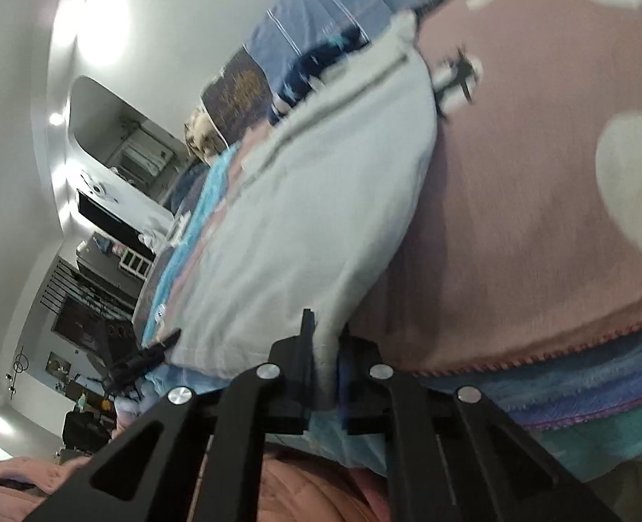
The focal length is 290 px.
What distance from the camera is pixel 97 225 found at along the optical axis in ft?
10.921

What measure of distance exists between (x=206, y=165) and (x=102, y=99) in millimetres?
2508

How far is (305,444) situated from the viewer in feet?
0.590

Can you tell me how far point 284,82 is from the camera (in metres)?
0.592

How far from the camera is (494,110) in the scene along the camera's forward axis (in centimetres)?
13.8

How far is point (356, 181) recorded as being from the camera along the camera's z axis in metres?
0.214

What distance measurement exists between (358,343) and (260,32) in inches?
61.33

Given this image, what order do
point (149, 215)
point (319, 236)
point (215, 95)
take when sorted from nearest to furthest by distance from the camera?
point (319, 236)
point (215, 95)
point (149, 215)

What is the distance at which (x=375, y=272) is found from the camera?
4.98 inches

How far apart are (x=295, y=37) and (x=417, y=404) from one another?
141.5 centimetres

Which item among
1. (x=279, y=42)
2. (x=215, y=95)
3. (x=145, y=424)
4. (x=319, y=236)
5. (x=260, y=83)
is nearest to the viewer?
(x=145, y=424)

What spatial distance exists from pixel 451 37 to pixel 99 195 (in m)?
4.101

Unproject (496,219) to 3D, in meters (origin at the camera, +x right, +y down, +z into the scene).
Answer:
(0.085, -0.019, 0.118)

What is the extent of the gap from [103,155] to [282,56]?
10.493ft

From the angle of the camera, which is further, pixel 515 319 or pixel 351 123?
pixel 351 123

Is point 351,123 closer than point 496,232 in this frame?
No

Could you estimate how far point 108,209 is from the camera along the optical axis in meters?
3.061

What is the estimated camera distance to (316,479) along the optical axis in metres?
0.195

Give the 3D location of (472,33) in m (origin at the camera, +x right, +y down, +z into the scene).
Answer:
(0.152, -0.223, 0.185)

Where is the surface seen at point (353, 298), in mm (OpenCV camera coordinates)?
(13, 16, 119)

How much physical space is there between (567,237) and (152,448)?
0.160 meters

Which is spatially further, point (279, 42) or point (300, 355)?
point (279, 42)

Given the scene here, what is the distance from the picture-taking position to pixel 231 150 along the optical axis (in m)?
1.052
